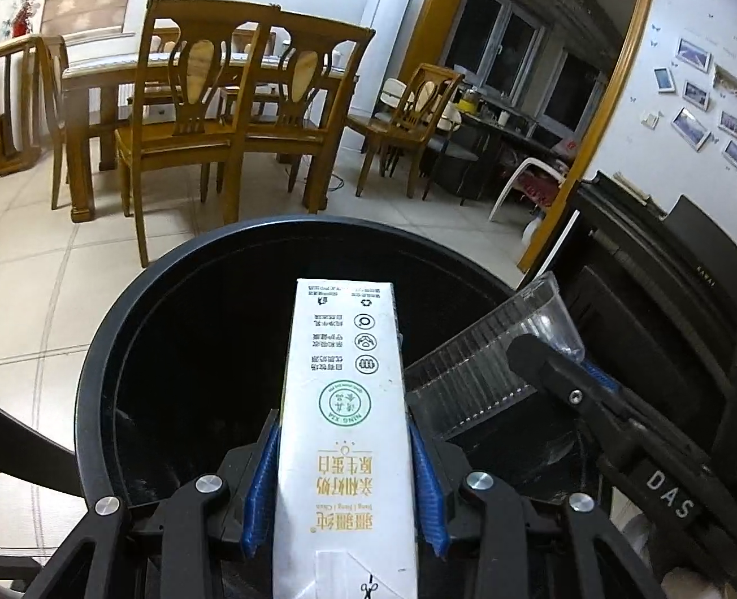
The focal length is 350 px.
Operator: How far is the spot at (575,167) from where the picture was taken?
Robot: 1726 millimeters
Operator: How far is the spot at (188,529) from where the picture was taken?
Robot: 57 millimeters
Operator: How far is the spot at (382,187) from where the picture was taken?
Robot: 2545 millimeters
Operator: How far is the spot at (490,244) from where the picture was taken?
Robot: 2405 millimeters
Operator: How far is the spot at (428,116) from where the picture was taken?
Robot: 2334 millimeters
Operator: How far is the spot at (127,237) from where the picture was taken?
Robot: 1291 millimeters
